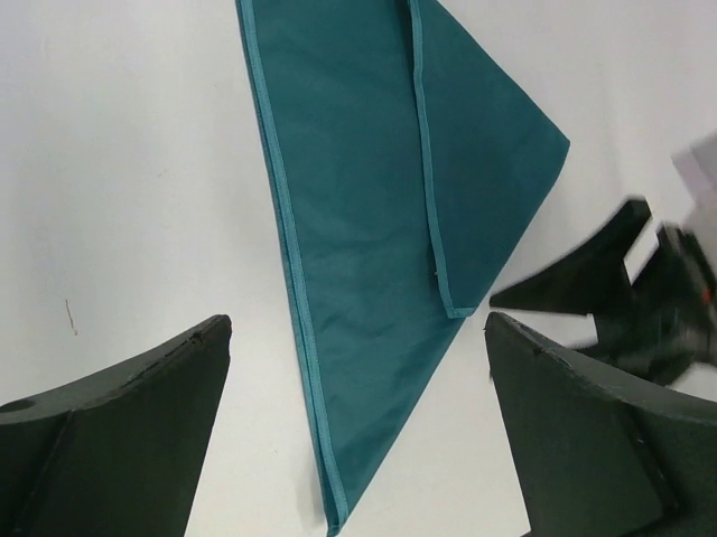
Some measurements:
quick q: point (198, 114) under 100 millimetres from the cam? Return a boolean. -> False
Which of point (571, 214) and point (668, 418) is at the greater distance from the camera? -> Point (571, 214).
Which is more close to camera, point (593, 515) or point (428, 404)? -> Point (593, 515).
